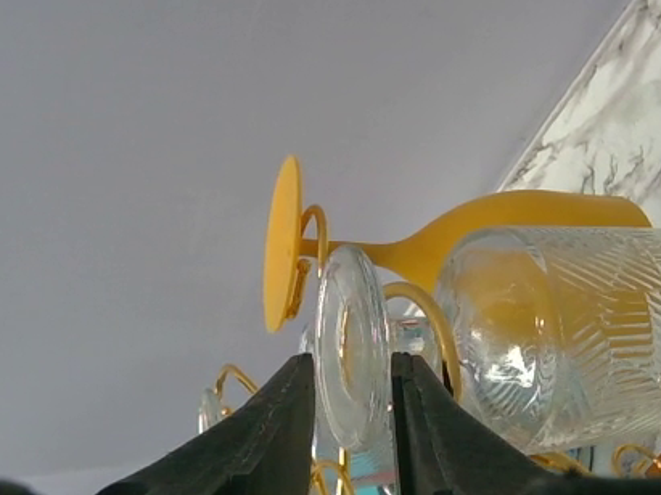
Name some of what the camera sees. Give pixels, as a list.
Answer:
- clear wine glass (587, 336)

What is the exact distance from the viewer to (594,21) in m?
0.538

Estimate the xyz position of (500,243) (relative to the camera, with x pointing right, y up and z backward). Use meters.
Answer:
(0.056, 0.001, -0.202)

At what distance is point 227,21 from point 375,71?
0.428ft

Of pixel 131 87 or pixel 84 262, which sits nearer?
pixel 131 87

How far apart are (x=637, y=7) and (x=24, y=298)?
2.178 feet

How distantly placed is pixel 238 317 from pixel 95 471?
1.621ft

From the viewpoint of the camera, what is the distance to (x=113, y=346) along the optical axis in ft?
2.660

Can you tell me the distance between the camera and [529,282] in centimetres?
18.7

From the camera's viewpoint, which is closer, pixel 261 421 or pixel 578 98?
pixel 261 421

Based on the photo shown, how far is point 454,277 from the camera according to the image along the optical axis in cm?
19.9

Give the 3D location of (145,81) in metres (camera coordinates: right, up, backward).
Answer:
(-0.145, 0.131, -0.518)

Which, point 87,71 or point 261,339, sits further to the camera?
point 261,339

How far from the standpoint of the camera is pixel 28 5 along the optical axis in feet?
1.490

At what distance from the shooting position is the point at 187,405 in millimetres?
979

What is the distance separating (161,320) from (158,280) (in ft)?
0.276

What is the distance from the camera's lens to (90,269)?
685 mm

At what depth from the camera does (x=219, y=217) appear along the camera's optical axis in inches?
25.96
